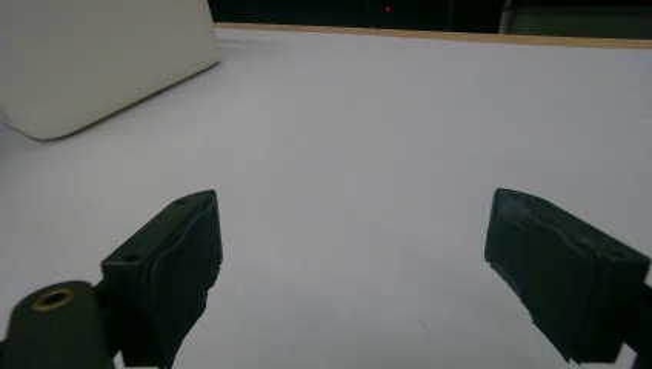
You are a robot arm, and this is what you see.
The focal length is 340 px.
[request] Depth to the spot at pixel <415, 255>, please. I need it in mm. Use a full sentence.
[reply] Seen from the camera, the spot at pixel <415, 255> lies at a depth of 172 mm.
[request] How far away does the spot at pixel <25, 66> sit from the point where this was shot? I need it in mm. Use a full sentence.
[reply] Along the camera's viewing axis, the spot at pixel <25, 66> is 286 mm out.
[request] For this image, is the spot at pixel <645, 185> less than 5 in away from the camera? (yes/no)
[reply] no
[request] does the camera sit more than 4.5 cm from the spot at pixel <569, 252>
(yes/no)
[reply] yes
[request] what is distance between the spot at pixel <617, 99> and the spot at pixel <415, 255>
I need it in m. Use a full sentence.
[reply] The straight-line distance between the spot at pixel <617, 99> and the spot at pixel <415, 255> is 0.235 m.
